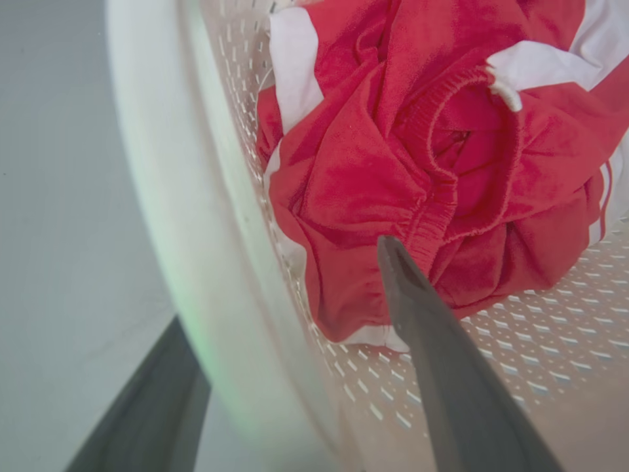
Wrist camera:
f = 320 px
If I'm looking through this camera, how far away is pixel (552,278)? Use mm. 202 mm
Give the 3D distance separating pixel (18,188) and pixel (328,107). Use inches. 8.2 in
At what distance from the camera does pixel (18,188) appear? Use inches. 8.1 in
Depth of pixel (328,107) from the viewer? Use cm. 17.7 cm
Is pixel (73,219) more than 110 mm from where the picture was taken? yes
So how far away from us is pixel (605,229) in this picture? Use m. 0.222 m
